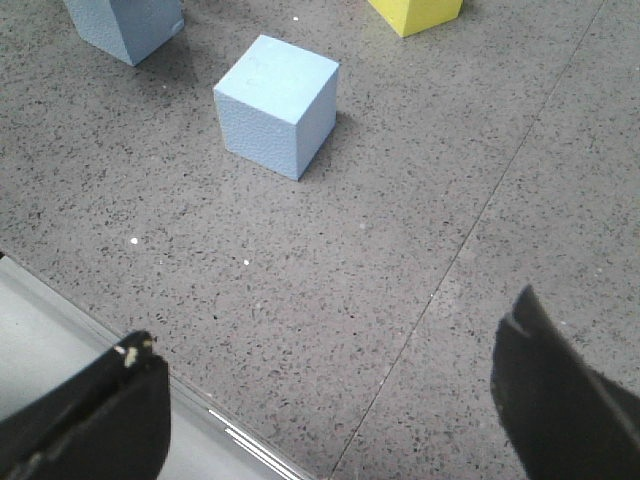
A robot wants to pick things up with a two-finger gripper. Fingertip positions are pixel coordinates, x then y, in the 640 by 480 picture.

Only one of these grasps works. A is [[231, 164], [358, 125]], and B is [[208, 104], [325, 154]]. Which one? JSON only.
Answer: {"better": "B", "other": "slips"}

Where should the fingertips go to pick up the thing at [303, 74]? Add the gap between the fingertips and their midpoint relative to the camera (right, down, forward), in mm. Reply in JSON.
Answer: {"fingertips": [[218, 133], [342, 98]], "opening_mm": 90, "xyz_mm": [-23, -77, 336]}

